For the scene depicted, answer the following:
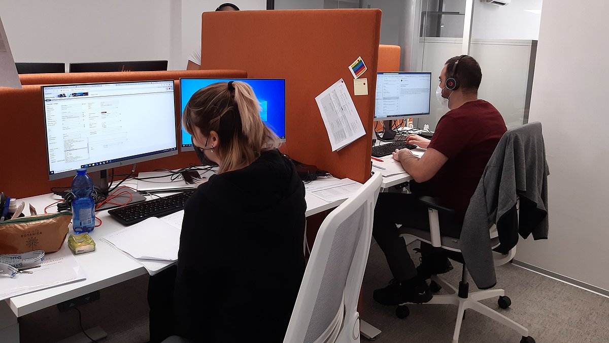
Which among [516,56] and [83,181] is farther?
[516,56]

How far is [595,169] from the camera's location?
2.64 m

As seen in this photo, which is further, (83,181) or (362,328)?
(362,328)

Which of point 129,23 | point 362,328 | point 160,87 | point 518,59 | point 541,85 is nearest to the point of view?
point 160,87

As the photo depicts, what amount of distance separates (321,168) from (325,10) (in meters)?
0.72

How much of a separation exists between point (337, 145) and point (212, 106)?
3.29 feet

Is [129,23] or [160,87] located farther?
[129,23]

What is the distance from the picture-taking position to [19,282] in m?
1.21

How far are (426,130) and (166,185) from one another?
1997 mm

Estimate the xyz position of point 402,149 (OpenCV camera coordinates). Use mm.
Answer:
(501, -111, 2512)

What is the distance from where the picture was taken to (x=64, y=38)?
388 cm

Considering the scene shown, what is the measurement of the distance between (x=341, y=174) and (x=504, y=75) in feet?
5.92

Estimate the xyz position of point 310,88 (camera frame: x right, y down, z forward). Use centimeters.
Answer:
(3, -39, 229)

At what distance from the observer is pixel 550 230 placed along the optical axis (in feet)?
9.36

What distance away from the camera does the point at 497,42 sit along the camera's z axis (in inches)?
136

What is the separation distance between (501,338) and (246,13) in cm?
197

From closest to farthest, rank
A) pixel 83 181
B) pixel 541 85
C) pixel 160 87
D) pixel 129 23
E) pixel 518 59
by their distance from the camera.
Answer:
pixel 83 181
pixel 160 87
pixel 541 85
pixel 518 59
pixel 129 23

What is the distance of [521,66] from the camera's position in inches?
129

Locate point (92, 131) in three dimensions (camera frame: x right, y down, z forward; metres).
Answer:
(-0.72, -0.13, 1.68)

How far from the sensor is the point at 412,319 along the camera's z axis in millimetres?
2414

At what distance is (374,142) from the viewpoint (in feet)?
10.0

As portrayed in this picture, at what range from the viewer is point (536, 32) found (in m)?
3.24

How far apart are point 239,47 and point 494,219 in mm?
1465
